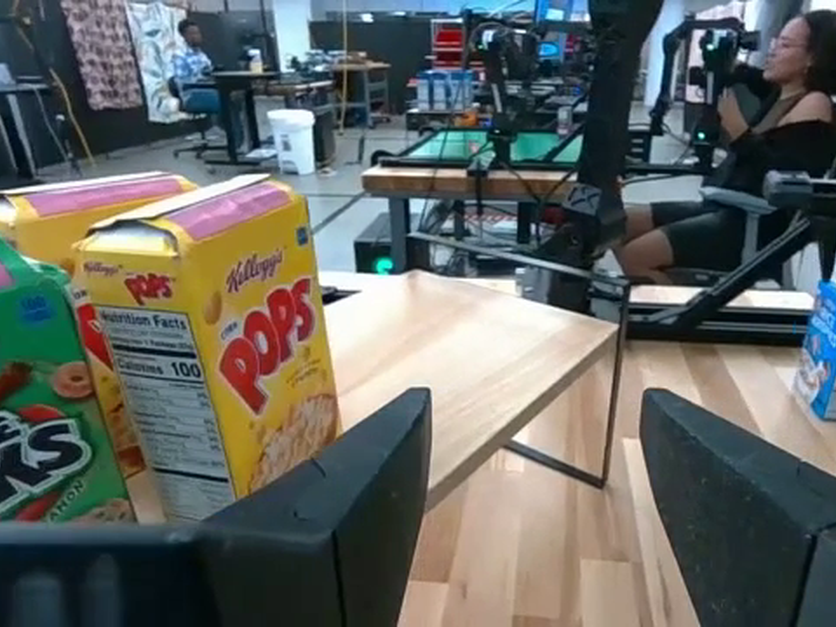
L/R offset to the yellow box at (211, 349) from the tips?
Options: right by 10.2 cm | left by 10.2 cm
left by 10.2 cm
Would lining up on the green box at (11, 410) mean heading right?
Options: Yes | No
No
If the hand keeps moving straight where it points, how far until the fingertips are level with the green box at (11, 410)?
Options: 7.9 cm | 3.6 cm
3.6 cm
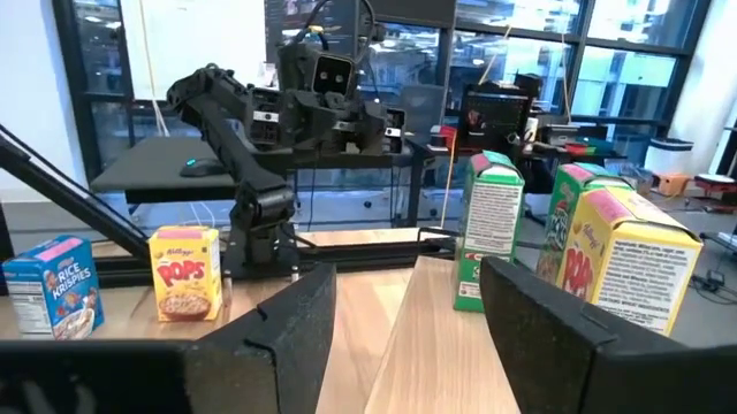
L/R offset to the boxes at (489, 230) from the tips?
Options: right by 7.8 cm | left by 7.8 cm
right by 7.8 cm
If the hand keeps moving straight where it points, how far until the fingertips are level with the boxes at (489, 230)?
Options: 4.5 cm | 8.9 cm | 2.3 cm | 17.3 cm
17.3 cm
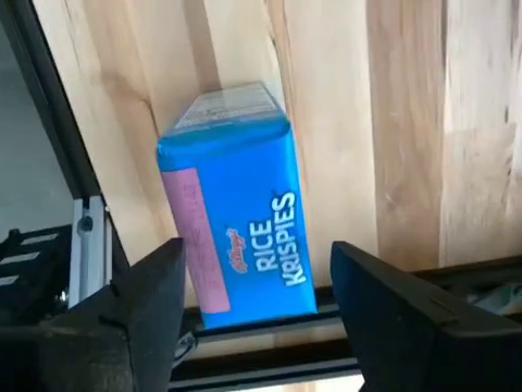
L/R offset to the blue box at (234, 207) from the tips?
Left by 1.0 cm
